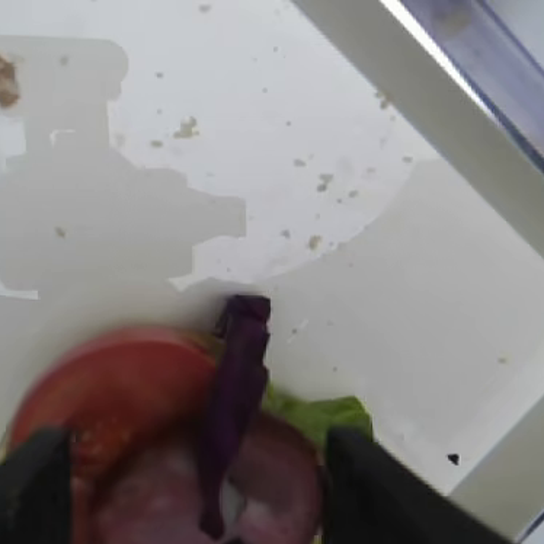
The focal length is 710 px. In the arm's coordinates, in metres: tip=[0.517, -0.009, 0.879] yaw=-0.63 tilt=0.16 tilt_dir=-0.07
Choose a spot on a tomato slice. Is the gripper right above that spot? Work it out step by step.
Tomato slice: at (106, 400)
Going straight down, the gripper lands at: (165, 370)
Error right in the picture ≈ -0.014 m
Error up in the picture ≈ -0.006 m
Picture right, in the arm's axes = (cos(yaw), sin(yaw)) = (cos(-0.63), sin(-0.63)) = (0.808, -0.589)
Picture up, in the arm's axes = (-sin(yaw), cos(yaw)) = (0.589, 0.808)
Move = error right · picture right + error up · picture up = -0.014 · (0.808, -0.589) + (-0.006) · (0.589, 0.808) = (-0.015, 0.003) m
Goal = tip + move = (0.517, -0.009) + (-0.015, 0.003) = (0.502, -0.006) m
Length of the move = √((-0.015)² + 0.003²) = 0.015 m
Lined up (within 0.02 m)? 0.015 < 0.02, so yes
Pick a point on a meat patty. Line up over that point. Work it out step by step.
Meat patty: at (165, 509)
Going straight down, the gripper lands at: (165, 370)
Error right in the picture ≈ -0.002 m
Error up in the picture ≈ -0.033 m
Picture right, in the arm's axes = (cos(yaw), sin(yaw)) = (cos(-0.63), sin(-0.63)) = (0.808, -0.589)
Picture up, in the arm's axes = (-sin(yaw), cos(yaw)) = (0.589, 0.808)
Move = error right · picture right + error up · picture up = -0.002 · (0.808, -0.589) + (-0.033) · (0.589, 0.808) = (-0.021, -0.025) m
Goal = tip + move = (0.517, -0.009) + (-0.021, -0.025) = (0.496, -0.034) m
Length of the move = √((-0.021)² + (-0.025)²) = 0.033 m
Lined up before moving (within 0.02 m)? 0.033 ≥ 0.02, so no
